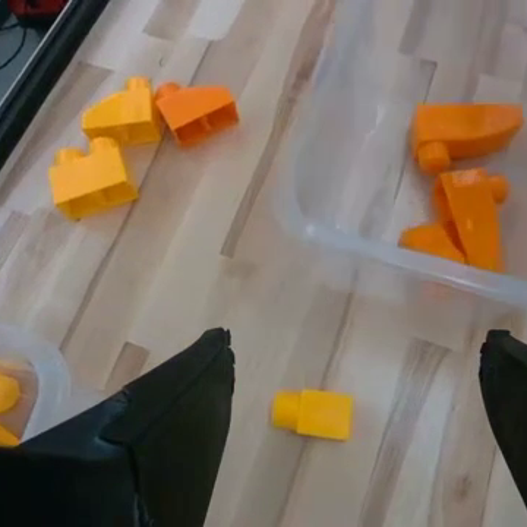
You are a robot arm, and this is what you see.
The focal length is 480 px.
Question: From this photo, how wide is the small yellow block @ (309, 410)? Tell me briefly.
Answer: About 3.1 cm, judging by the image.

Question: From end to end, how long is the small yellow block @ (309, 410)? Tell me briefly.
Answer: Roughly 5.9 cm at its longest.

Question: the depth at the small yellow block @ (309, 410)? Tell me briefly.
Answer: I'd estimate 34.0 cm.

